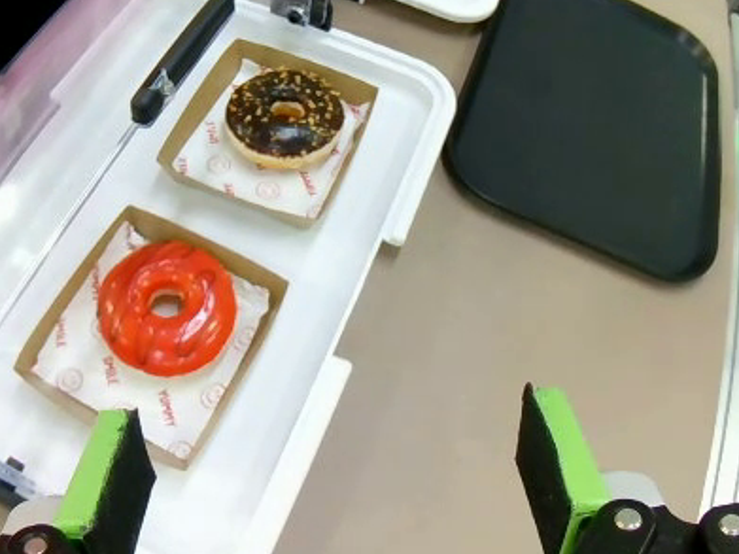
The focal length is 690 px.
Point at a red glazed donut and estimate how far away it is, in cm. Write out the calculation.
Position in the image: (159, 345)
Edges: (99, 309), (235, 309)
Size in pixels = 235 - 99 = 136 px
Physical size ≈ 8.8 cm
Distance from the camera = focal length × physical size / size in pixels = 690 × 8.8 / 136 = 44.6 cm
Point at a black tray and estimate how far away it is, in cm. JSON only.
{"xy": [588, 123], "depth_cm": 59.3}
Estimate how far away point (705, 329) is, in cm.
49.1
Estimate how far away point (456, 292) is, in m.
0.496
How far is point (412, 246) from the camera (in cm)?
51.3
